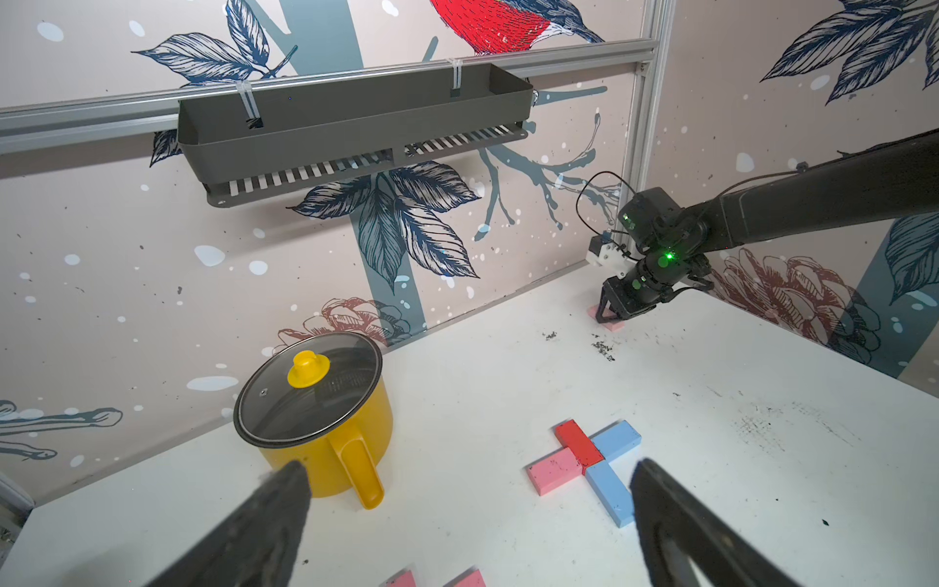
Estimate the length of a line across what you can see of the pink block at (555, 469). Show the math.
True size ≈ 6.2 cm
Endpoints: (532, 482), (577, 458)
Apparent size = √((577 - 532)² + (482 - 458)²) = 51 px
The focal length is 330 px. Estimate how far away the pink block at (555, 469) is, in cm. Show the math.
Distance = focal length · true size / apparent size = 330 · 6.2 / 51 = 40.1 cm
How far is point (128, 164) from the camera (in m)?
0.396
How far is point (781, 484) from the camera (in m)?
0.375
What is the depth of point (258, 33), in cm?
40.9
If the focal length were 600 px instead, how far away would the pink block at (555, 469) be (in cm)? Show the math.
Distance = focal length · true size / apparent size = 600 · 6.2 / 51 = 72.9 cm
